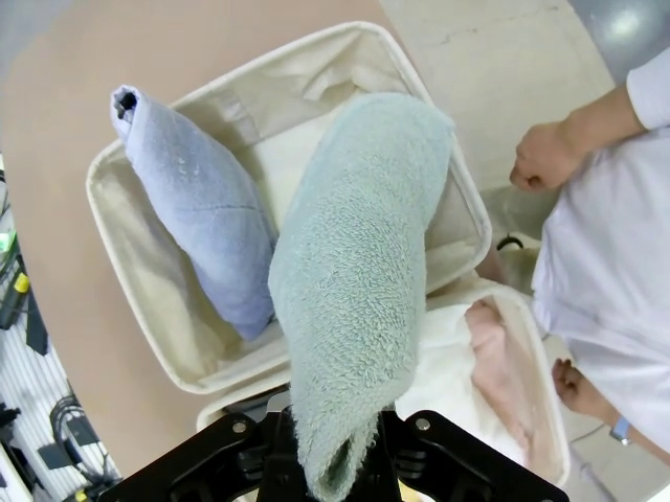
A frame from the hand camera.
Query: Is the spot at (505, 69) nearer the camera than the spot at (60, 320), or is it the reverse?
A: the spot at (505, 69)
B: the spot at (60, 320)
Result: B
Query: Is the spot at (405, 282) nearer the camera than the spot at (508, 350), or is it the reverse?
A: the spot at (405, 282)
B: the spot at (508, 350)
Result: A
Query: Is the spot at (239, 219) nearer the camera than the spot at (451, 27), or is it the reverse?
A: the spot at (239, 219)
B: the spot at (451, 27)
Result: A
